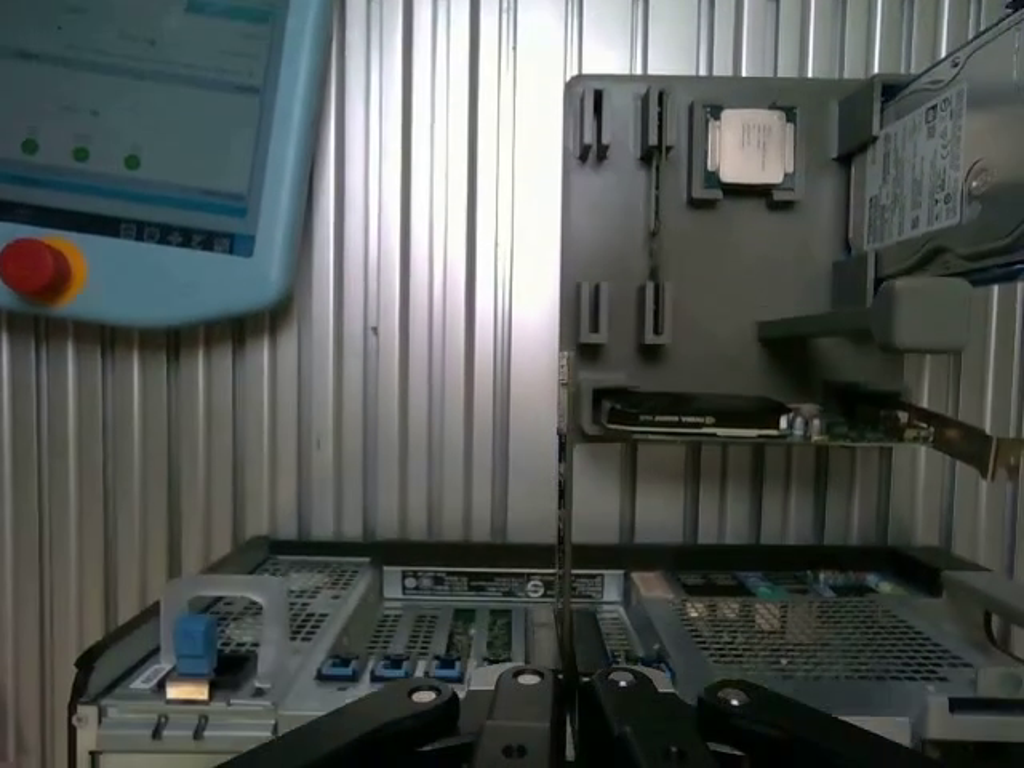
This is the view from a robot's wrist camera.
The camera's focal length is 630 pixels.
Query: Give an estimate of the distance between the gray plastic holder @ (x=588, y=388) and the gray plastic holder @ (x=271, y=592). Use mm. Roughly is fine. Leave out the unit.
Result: 186
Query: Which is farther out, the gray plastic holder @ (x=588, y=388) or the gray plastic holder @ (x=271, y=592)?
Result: gray plastic holder @ (x=588, y=388)
